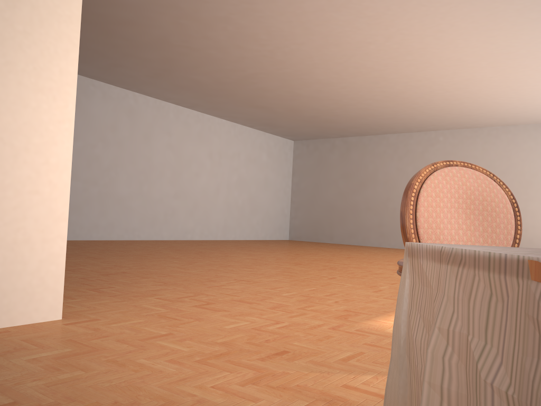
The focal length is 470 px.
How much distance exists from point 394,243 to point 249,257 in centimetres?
863

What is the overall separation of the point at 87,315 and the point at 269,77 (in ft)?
28.1

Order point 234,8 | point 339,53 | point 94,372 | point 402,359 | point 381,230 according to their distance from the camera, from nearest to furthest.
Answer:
1. point 402,359
2. point 94,372
3. point 234,8
4. point 339,53
5. point 381,230

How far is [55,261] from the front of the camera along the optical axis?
2.99 meters

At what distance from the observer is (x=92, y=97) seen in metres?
11.6

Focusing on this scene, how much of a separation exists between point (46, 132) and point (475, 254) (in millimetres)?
2866

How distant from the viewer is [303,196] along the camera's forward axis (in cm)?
1853

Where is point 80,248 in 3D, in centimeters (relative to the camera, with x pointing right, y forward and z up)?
(-360, 889, -76)

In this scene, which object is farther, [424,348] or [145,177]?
[145,177]

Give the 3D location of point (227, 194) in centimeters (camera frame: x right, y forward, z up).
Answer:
(-144, 1582, 49)

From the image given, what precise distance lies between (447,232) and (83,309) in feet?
9.20

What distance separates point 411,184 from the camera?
56.4 inches

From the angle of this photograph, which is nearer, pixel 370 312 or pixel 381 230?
pixel 370 312

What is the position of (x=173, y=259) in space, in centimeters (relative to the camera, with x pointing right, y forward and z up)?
(-158, 761, -83)

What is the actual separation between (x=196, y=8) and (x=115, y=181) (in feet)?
20.2

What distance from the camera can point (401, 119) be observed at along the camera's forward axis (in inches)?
558

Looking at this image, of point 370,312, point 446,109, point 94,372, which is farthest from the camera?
point 446,109

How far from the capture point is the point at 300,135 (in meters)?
17.6

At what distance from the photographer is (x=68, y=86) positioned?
3.03 metres

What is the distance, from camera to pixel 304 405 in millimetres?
1810

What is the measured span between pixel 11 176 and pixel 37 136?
0.30m

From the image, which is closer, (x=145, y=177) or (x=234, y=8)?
(x=234, y=8)

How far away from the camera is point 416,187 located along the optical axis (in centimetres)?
142
